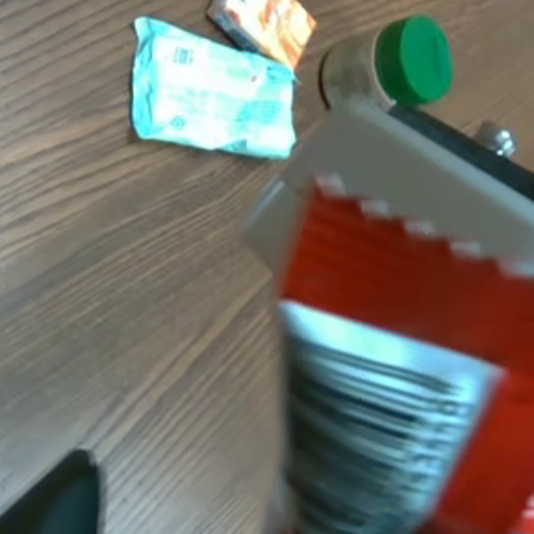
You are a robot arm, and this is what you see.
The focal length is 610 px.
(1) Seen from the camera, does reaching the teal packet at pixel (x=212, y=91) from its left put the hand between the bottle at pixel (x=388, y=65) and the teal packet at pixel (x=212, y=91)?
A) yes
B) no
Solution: B
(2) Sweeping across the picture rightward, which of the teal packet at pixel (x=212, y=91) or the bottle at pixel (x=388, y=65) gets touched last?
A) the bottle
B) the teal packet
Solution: A
